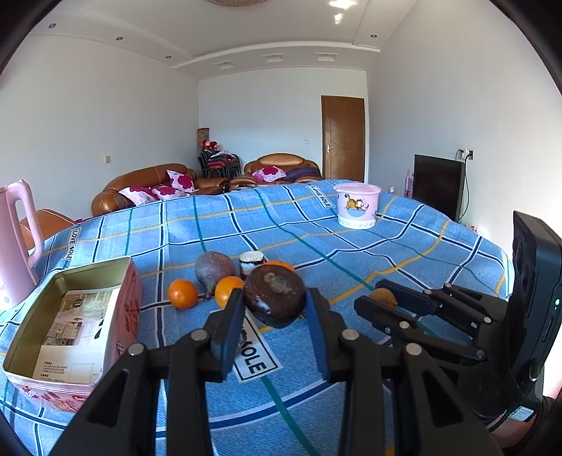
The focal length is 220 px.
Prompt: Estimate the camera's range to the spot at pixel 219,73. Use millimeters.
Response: About 3441 mm from the camera.

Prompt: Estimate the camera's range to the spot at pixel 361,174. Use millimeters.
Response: About 4074 mm from the camera.

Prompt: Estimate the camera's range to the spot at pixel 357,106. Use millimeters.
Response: About 3501 mm from the camera.

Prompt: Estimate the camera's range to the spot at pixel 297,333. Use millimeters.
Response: About 187 mm from the camera.

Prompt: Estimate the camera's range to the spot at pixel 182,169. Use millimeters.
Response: About 3185 mm from the camera.

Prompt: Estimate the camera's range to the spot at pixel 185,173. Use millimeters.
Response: About 3222 mm from the camera.

